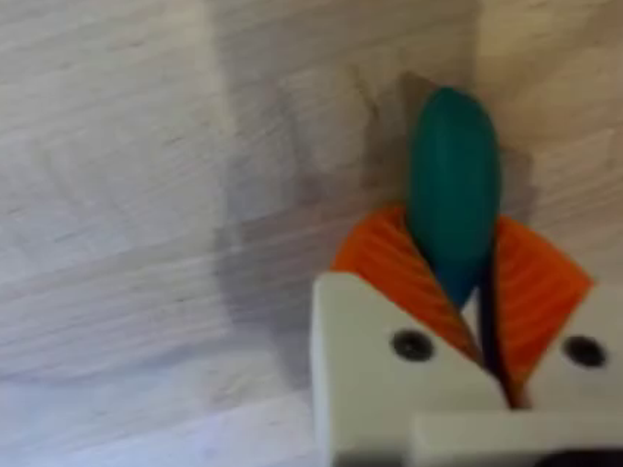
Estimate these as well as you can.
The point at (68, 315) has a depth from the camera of 7 inches.
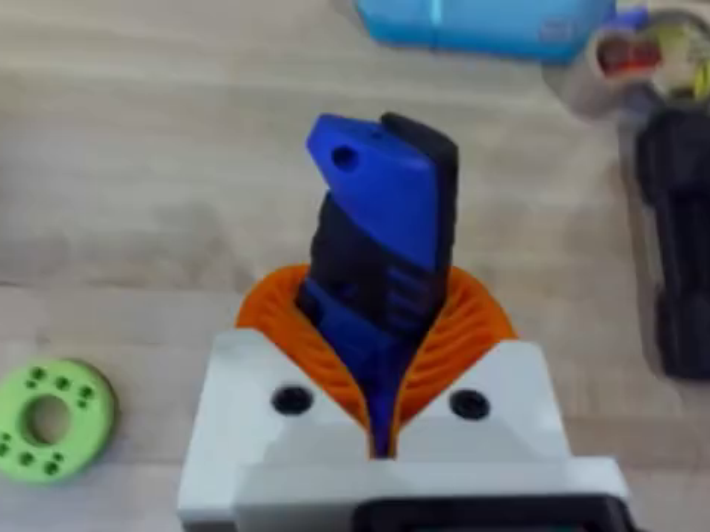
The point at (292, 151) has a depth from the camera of 19 inches.
